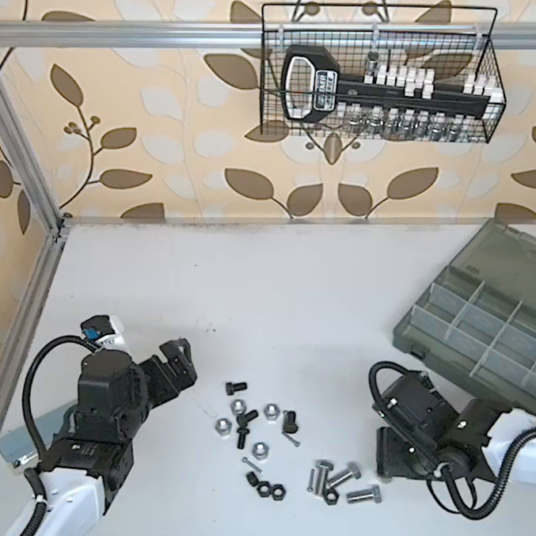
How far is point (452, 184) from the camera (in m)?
1.188
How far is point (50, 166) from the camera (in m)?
1.169
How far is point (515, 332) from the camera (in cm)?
98.9
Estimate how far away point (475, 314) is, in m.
1.034
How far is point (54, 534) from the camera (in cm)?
51.5
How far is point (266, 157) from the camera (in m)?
1.136
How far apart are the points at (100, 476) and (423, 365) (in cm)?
59.0
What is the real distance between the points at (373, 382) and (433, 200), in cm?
60.9
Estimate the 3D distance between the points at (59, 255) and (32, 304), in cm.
11.2
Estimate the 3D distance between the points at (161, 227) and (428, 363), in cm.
61.2
